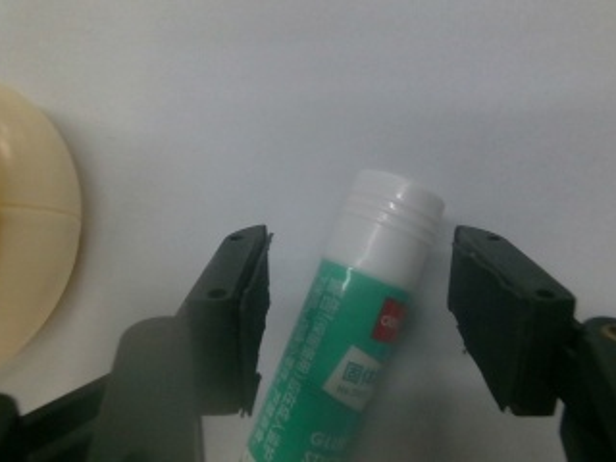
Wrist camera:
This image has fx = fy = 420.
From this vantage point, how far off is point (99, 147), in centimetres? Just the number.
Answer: 15
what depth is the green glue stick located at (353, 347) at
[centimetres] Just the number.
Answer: 10
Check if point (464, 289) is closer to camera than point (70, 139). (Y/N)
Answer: Y
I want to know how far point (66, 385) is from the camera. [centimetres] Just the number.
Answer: 14
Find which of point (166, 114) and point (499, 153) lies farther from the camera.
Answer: point (166, 114)
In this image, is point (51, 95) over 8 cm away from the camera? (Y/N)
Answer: Y
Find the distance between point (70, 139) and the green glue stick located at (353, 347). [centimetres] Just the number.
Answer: 12
